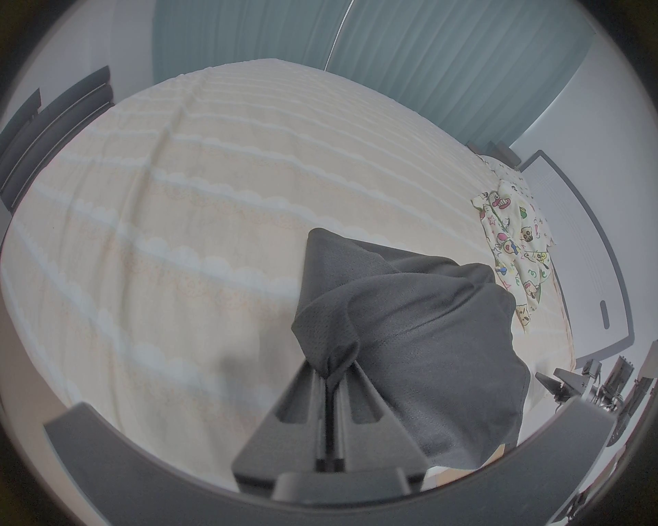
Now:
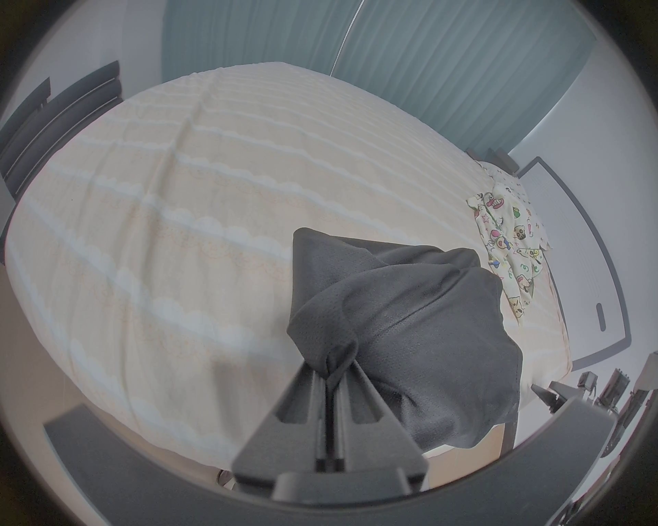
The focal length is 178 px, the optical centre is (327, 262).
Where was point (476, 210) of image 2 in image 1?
[481, 210]
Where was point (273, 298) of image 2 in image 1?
[259, 341]
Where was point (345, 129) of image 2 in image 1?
[340, 127]
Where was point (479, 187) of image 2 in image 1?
[484, 185]
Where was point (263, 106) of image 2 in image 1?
[250, 107]
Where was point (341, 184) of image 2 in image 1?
[335, 193]
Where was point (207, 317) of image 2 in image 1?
[190, 364]
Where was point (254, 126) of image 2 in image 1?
[238, 130]
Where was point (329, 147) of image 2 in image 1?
[322, 150]
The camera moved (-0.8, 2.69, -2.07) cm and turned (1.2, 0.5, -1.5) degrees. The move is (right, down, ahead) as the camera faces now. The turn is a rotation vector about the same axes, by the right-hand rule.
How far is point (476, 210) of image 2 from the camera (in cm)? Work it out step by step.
Same point in image 1: (481, 210)
Lens distortion: too large to triangulate
Depth by eye ≈ 37.4 cm
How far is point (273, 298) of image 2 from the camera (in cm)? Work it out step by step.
Same point in image 1: (259, 341)
Lens distortion: too large to triangulate
Depth by eye ≈ 12.6 cm
